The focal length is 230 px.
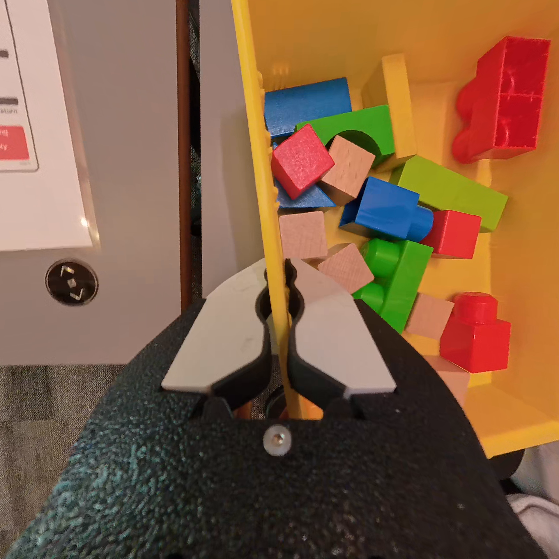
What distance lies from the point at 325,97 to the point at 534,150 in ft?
0.493

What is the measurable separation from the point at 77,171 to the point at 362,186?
0.637 feet

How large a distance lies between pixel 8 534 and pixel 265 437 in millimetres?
1802

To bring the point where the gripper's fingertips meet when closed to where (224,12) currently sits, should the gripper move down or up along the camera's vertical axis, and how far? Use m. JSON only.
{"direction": "up", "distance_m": 0.170}

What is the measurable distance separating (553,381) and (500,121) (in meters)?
0.189

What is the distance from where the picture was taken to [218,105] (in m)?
0.166

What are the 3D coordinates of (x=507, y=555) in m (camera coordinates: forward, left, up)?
(0.036, -0.035, -0.043)

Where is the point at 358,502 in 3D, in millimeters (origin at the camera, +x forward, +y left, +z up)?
(41, -14, -39)

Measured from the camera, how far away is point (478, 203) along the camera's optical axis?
0.177 metres

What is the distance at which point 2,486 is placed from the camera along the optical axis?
0.959 m

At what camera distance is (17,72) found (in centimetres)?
14.9

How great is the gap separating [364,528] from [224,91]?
22.1 cm

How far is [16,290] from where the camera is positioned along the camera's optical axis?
16.7 cm

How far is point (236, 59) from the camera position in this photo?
16.3 centimetres

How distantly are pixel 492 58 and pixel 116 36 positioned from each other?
9.56 inches

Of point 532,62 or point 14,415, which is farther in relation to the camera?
point 14,415

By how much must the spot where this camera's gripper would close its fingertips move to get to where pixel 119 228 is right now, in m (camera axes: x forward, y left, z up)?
(0.026, 0.115, 0.026)

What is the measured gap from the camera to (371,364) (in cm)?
6.8

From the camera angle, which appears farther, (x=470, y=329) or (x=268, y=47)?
(x=470, y=329)

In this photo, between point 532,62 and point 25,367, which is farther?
point 25,367

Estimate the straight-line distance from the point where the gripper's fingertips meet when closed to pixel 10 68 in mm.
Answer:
210

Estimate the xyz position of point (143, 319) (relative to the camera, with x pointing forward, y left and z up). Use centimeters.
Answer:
(18.0, 10.4, -3.0)

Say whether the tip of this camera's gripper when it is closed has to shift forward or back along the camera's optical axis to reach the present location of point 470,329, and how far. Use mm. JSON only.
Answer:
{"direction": "forward", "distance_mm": 38}

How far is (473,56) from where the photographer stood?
156 millimetres

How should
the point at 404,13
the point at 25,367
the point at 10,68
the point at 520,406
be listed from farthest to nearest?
the point at 25,367 → the point at 520,406 → the point at 10,68 → the point at 404,13

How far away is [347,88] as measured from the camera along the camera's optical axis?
0.157 m

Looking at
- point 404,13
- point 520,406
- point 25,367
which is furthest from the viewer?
point 25,367
